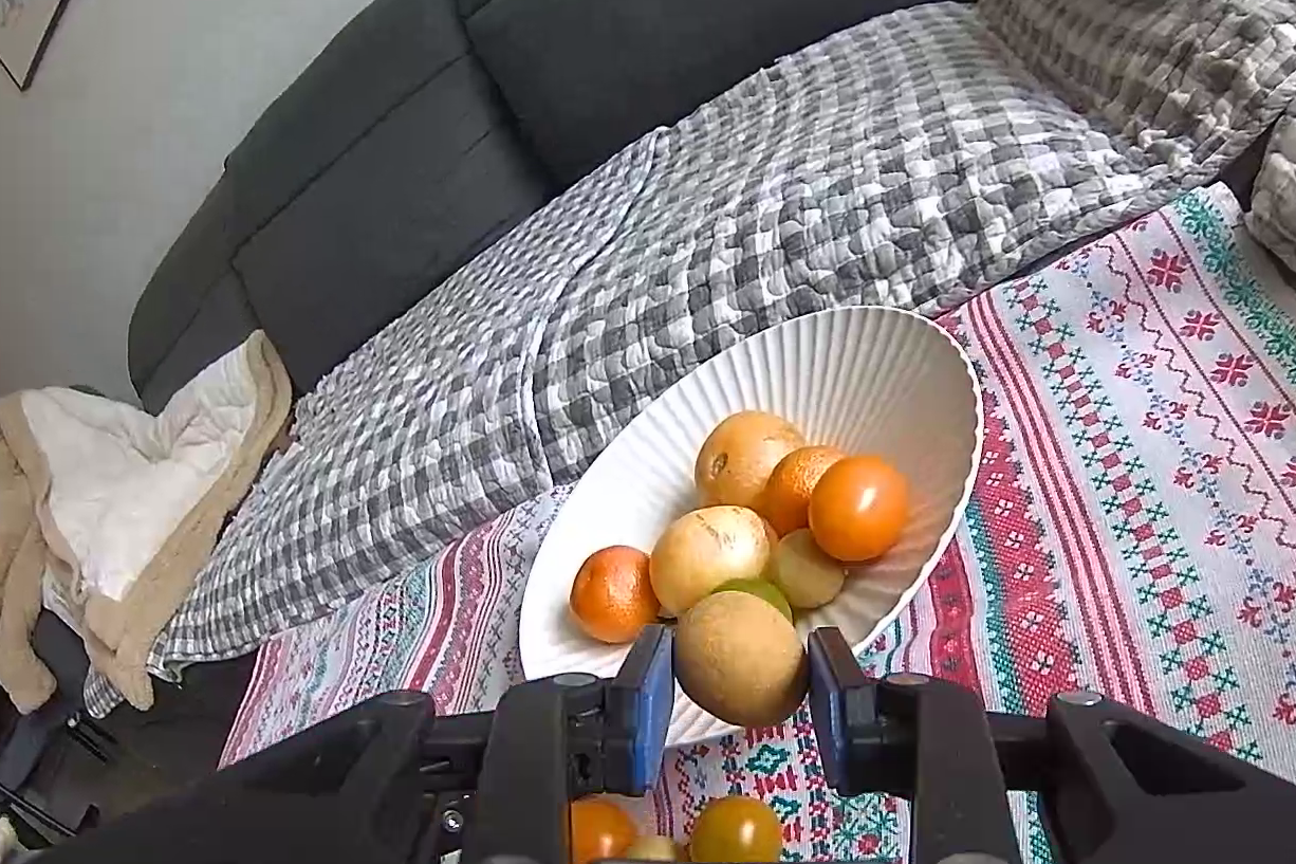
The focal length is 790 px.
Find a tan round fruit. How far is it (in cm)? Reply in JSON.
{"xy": [736, 649], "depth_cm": 13.0}
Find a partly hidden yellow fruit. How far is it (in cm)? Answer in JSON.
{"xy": [713, 545], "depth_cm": 27.0}
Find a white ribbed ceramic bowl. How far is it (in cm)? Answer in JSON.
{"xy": [877, 382], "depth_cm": 31.7}
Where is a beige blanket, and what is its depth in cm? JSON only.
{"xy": [113, 501], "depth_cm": 102.9}
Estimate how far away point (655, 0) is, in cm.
74.2
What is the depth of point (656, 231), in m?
0.526
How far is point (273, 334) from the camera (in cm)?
110.1
